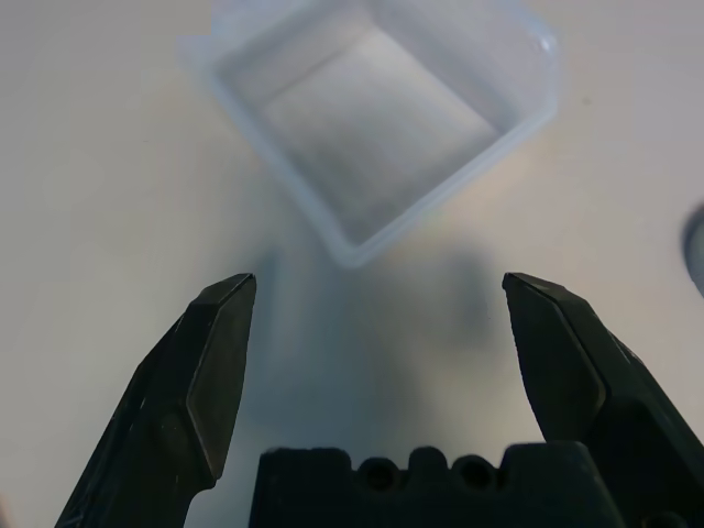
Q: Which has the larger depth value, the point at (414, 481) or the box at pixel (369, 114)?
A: box at pixel (369, 114)
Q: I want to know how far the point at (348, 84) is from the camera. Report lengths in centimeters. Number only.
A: 20
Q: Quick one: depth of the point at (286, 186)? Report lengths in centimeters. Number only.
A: 18
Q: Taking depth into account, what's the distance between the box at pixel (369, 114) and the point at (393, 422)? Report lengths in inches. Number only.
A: 5
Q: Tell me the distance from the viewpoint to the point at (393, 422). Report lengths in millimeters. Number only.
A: 143
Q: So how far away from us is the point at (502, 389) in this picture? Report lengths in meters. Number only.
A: 0.14
